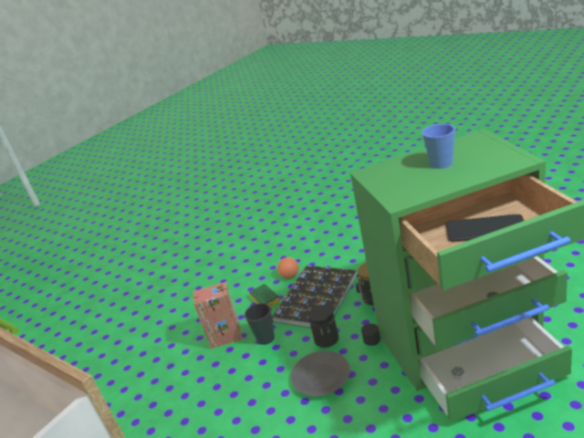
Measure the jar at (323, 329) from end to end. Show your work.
Physical span ~ 10.8 cm
Edges: (318, 306), (328, 346)
Span in pixels = sqrt((328 - 318)**2 + (346 - 306)**2) = 41 px
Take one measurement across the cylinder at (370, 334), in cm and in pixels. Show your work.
Physical span ~ 5.5 cm
Edges: (368, 323), (372, 345)
Span in pixels = sqrt((372 - 368)**2 + (345 - 323)**2) = 22 px
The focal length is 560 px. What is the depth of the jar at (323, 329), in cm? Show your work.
Depth = focal length * physical span / span in pixels = 560 * 10.8 / 41 = 147.5 cm
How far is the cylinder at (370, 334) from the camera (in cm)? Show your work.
Depth = focal length * physical span / span in pixels = 560 * 5.5 / 22 = 140.0 cm
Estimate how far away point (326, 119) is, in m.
2.89
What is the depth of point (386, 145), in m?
2.46
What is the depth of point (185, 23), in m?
3.98
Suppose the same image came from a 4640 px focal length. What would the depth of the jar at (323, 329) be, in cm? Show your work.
Depth = focal length * physical span / span in pixels = 4640 * 10.8 / 41 = 1222.2 cm
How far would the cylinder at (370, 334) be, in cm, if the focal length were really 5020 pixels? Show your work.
Depth = focal length * physical span / span in pixels = 5020 * 5.5 / 22 = 1255.0 cm
